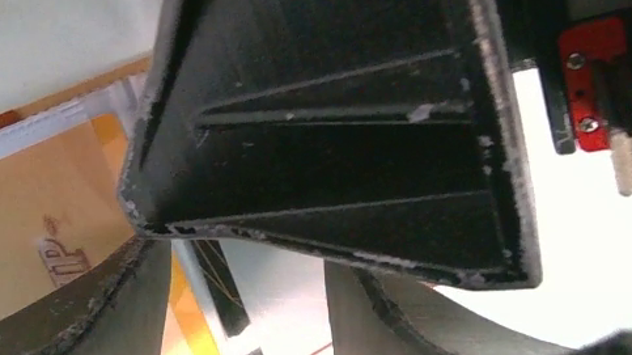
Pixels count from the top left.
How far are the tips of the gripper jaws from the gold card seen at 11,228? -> 6 cm.
